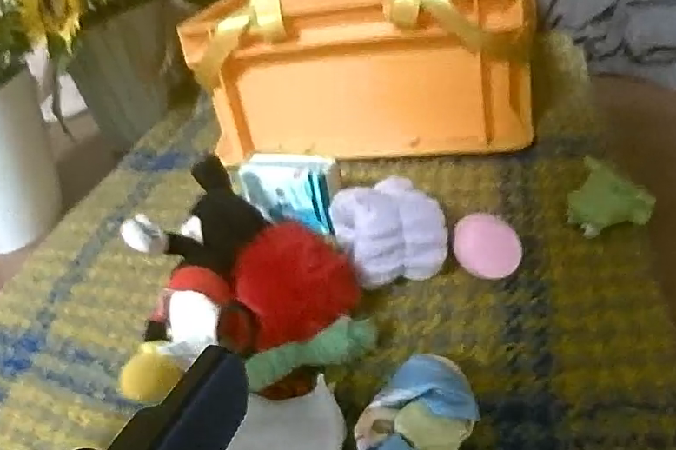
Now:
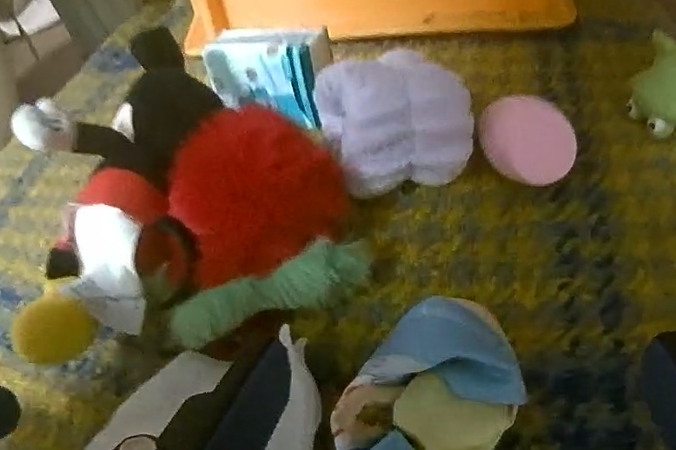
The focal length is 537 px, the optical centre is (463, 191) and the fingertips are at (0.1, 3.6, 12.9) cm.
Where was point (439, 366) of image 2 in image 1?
[422, 394]
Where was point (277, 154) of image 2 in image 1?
[312, 260]
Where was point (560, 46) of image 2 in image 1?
[519, 164]
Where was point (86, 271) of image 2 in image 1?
[179, 337]
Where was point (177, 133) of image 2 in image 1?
[237, 242]
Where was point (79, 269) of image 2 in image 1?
[170, 336]
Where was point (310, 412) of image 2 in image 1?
[339, 427]
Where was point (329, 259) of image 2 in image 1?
[349, 331]
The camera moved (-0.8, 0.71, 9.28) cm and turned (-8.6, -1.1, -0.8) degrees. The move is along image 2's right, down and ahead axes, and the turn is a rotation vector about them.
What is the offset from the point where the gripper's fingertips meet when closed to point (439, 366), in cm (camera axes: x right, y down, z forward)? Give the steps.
In image 1: (422, 394)
Lens distortion: too large to triangulate
Depth by eye ≈ 14.5 cm
Right of the camera ≈ -0.7 cm
Down from the camera ≈ 4.9 cm
Offset = (right, down, depth) - fingertips = (-0.7, 4.9, 14.5) - (0.1, 3.6, 12.9) = (-0.8, 1.3, 1.6) cm
Would the fingertips close on that exact spot? maybe
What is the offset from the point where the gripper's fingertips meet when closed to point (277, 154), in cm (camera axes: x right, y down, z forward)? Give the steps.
In image 1: (312, 260)
Lens distortion: small
Without the rotation = (312, 260) rotated by (8.6, 1.1, 0.8) degrees = (324, 177)
Disparity in x = 324 - 277 = 47 px
Pixels from centre = 324 - 463 = -139 px
Depth = (focal length * move right - pixels from centre * move ahead) / disparity = (537 * (-0.8) - (-139) * 9.28) / 47 = (-429.6 - (-1289.92)) / 47 = 860.32 / 47 = 18.3 cm
Right of the camera ≈ -6.6 cm
Down from the camera ≈ -1.3 cm
Offset = (right, down, depth) - fingertips = (-6.6, -1.3, 18.3) - (0.1, 3.6, 12.9) = (-6.7, -4.9, 5.4) cm
Would the fingertips close on that exact spot? no
